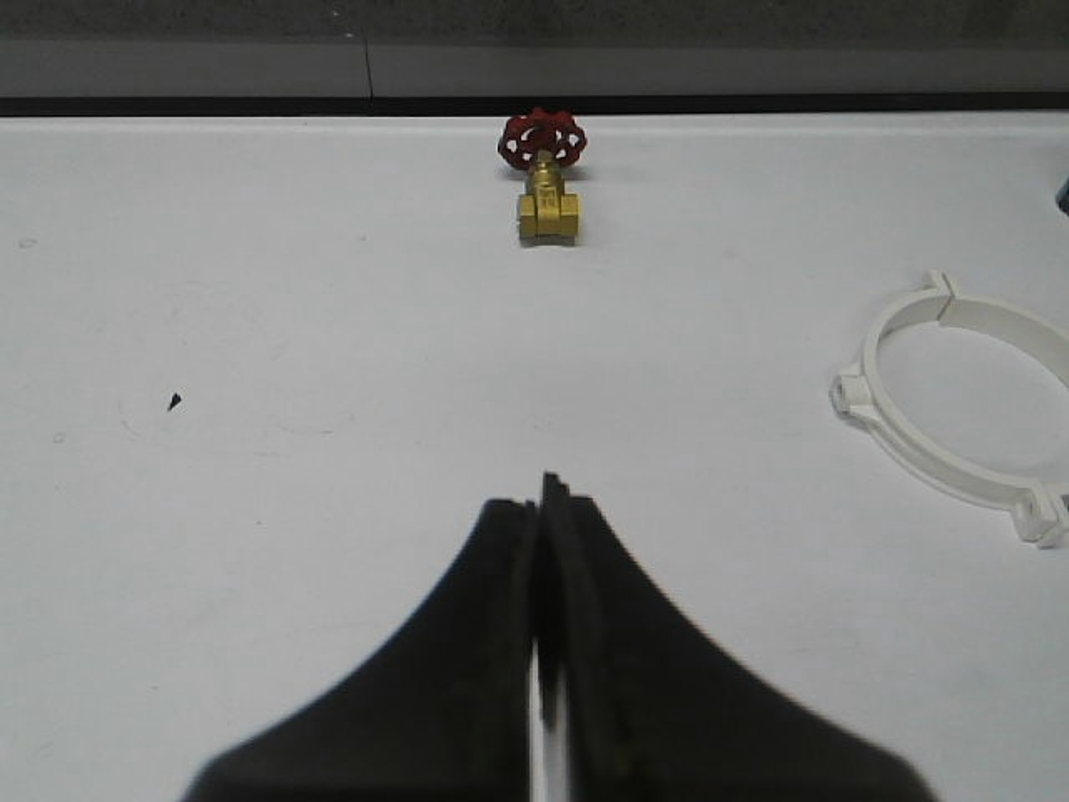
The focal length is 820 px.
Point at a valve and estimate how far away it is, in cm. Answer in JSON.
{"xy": [540, 142], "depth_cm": 48.6}
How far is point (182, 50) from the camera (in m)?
0.511
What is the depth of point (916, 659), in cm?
32.4
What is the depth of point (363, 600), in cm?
33.4
